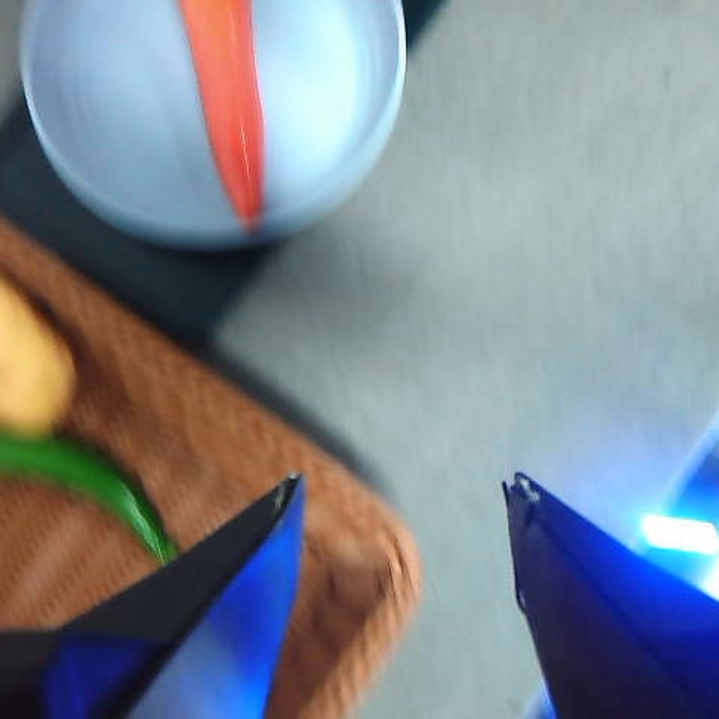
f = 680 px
Prompt: In order to align with the wicker basket at pixel x=14, y=554, should the arm translate left or right? Reply in plain English.
Response: Going by the photo, left.

Prompt: how far till the fingertips are even with the wicker basket at pixel x=14, y=554
[inches] Reply in plain English.
Response: Roughly 7 inches ahead of the tips.

Prompt: What's the end-effector-frame vertical offset between the gripper's line and the wicker basket at pixel x=14, y=554? [inches] Reply in plain English.
Response: Approximately 6 inches down.

